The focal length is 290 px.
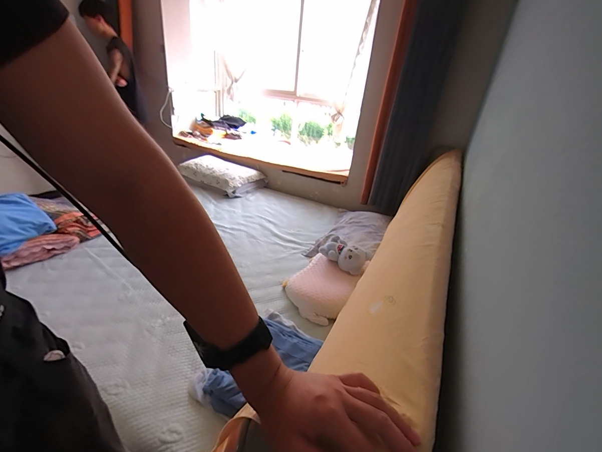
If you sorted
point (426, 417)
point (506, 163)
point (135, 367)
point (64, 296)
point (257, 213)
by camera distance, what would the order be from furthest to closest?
point (257, 213) > point (64, 296) > point (135, 367) > point (506, 163) > point (426, 417)

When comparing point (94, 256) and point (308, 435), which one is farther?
point (94, 256)

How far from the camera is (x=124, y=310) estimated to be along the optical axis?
4.064 ft

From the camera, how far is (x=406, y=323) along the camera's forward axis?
1.527ft

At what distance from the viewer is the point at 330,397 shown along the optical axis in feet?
0.98

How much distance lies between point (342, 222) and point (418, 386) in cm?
177.9

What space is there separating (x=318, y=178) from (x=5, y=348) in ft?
7.50

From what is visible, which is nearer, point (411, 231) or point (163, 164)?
point (163, 164)

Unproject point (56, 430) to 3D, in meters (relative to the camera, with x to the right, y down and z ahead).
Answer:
(-0.396, 0.330, 0.467)

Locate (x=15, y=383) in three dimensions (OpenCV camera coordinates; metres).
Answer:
(-0.402, 0.222, 0.407)

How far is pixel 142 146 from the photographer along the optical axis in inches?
11.00

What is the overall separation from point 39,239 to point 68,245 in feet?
0.43

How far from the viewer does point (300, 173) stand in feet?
8.48

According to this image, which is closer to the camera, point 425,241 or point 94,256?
point 425,241

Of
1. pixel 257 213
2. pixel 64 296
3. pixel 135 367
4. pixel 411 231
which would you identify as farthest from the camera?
pixel 257 213

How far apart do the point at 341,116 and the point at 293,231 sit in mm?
1307

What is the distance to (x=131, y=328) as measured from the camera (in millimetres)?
1161

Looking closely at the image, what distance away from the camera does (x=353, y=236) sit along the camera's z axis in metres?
1.83

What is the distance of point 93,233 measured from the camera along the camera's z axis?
5.523 feet

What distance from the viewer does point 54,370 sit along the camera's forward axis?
0.48 meters

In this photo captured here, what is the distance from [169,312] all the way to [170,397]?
1.307ft

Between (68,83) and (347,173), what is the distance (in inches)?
90.21

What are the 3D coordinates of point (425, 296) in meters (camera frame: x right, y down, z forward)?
(0.222, 0.125, 0.514)
